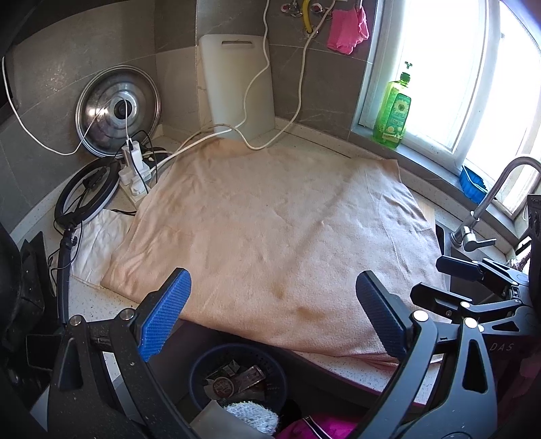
(1) Kindly provide the distance between point (321, 339) and the beige towel near (277, 236). Use cm.
Solution: 19.0
(2) For the log: distance between point (252, 316) and point (217, 147), in cm?
Solution: 43.8
(3) Depth estimate for the beige towel near (277, 236), please. Use cm.
Solution: 36.5
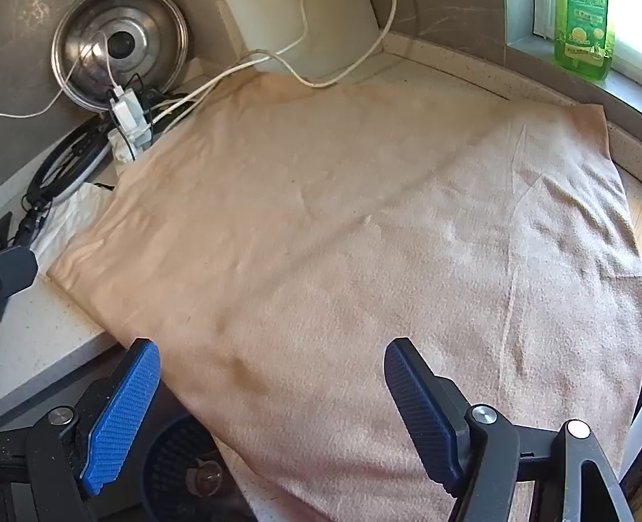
(4) Kindly provide the distance between the bin near (186, 484) and the peach towel near (366, 257). Use cm.
Solution: 56.3
(5) For the log: distance between point (536, 134) and point (171, 163), in cm?
Solution: 49.7
(6) Depth estimate for the bin near (186, 484), please. Use cm.
Solution: 54.3
